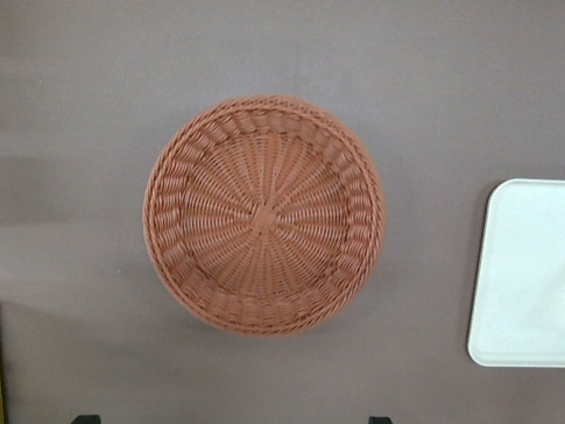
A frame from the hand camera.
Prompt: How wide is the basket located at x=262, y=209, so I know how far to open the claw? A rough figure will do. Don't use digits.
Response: twenty-nine centimetres

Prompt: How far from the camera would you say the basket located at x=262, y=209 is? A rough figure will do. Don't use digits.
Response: fifty-nine centimetres

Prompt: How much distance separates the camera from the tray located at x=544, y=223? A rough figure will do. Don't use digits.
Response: sixty-one centimetres

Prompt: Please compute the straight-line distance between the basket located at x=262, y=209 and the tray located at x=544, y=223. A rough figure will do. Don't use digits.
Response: thirty-eight centimetres

